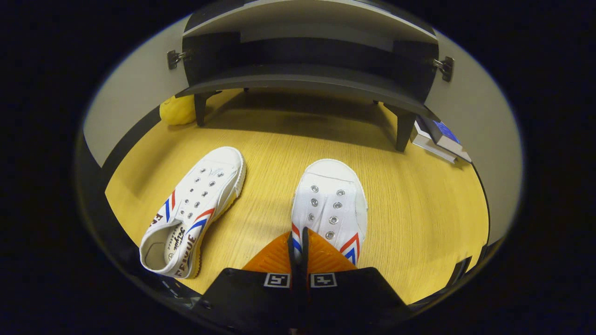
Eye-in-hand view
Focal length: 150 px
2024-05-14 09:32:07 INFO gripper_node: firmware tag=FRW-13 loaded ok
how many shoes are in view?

There are two shoes in view.

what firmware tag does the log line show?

The firmware tag is FRW-13.

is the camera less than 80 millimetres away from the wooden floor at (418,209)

No

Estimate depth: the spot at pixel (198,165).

175 millimetres

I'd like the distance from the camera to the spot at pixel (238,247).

143 millimetres

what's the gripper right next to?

The gripper is right next to the white sneaker on the right.

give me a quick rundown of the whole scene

A fisheye view looks down on a light wood-look surface with white lace-up style sneakers that have red and blue stripes. Behind them is a dark raised shelf or stand, with a yellow object to the left and some books or boxes to the right. Orange gripper fingers with black-and-white markers reach in from the bottom edge.

